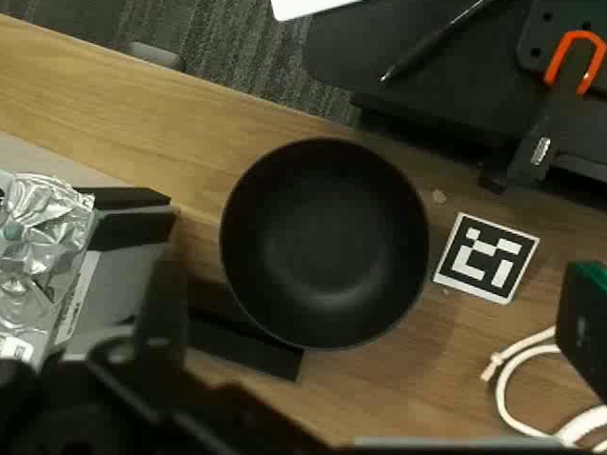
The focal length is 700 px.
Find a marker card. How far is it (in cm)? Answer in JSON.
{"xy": [485, 258], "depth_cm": 57.7}
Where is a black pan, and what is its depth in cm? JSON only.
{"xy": [324, 241], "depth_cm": 61.3}
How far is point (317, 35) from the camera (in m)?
0.52
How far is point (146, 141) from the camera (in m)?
0.66
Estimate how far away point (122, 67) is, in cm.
66.9
